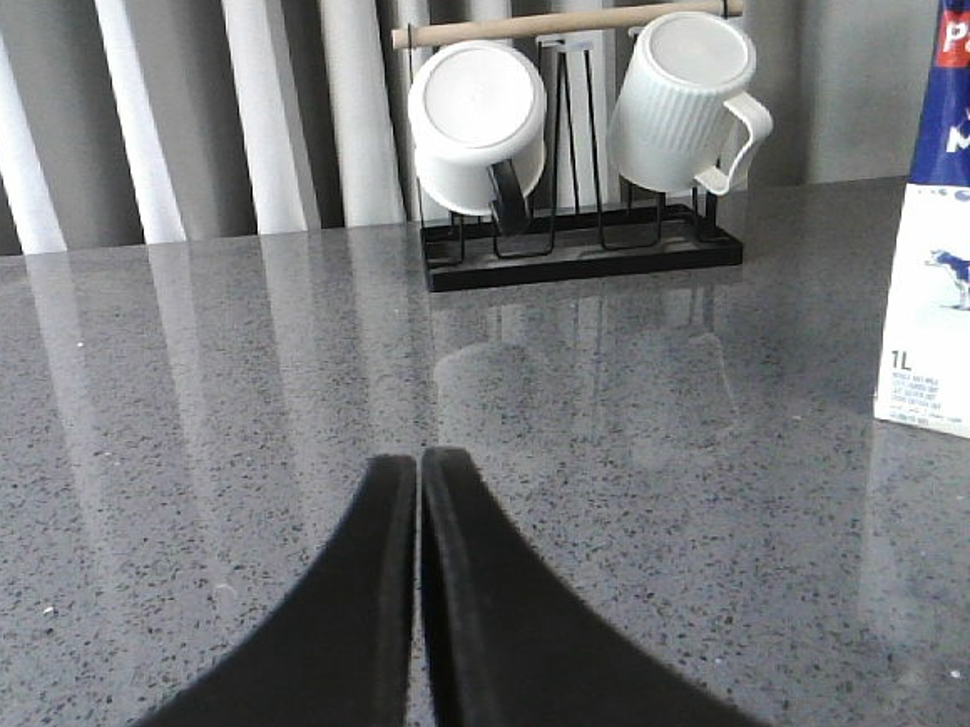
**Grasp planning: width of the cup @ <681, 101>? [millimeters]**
That'd be about 100 millimeters.

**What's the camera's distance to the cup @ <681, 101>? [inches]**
20.7 inches.

